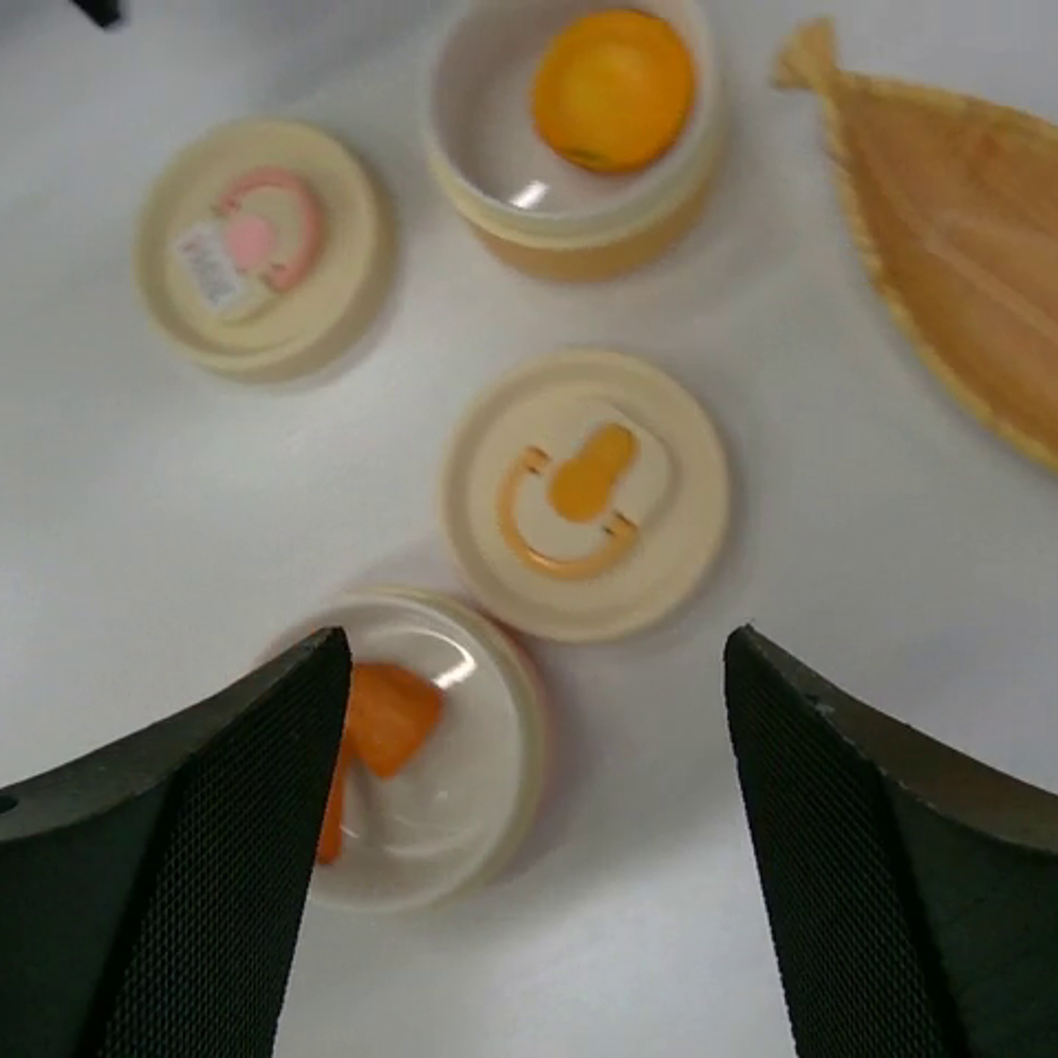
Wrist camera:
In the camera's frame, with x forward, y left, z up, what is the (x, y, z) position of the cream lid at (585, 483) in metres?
0.331, -0.012, 0.020

